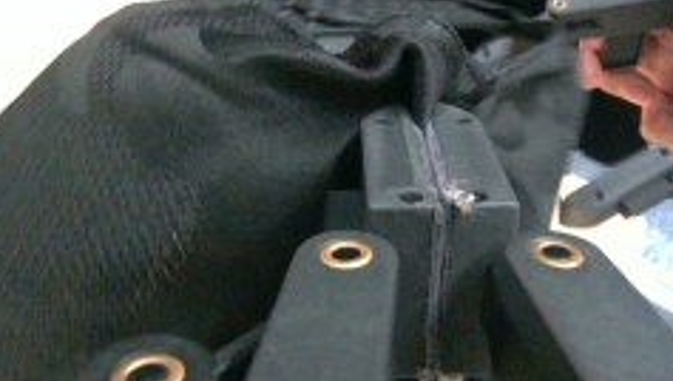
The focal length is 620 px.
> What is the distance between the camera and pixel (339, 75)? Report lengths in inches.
4.2 in
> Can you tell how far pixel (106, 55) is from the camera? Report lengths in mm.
99 mm
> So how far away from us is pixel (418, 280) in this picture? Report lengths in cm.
8.4 cm
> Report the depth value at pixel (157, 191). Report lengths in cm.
9.4 cm
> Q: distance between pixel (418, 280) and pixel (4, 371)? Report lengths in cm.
6.2 cm
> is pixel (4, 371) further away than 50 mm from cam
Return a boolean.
True
